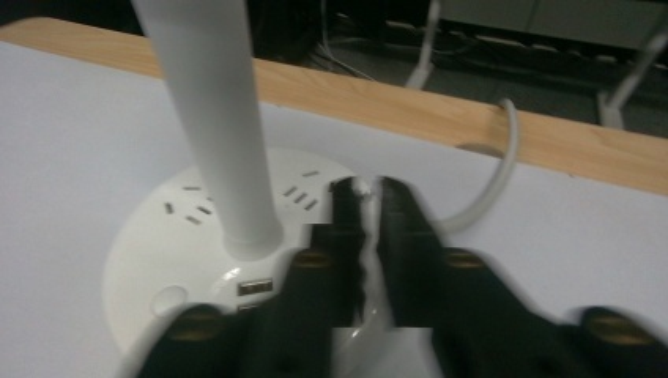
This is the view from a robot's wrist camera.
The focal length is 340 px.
Quick one: depth of the thin stem at column 213, row 118? Tell me briefly.
=> Maybe 89 millimeters.
Which is the closer of the two, pixel column 667, row 109 or pixel column 534, row 197? Tell me briefly.
=> Pixel column 534, row 197.
Give me the range from the camera to pixel column 251, row 109. Tell me briefly.
=> Approximately 93 millimeters.
Please tell me the depth of pixel column 260, row 46 as seen from the camera. Tell me briefly.
=> The depth is 1455 millimeters.
what depth is pixel column 25, row 268 at
Tell me briefly.
=> I'd estimate 162 millimeters.
Is pixel column 621, row 92 set back farther from the camera than pixel column 21, row 307? (Y/N)
=> Y
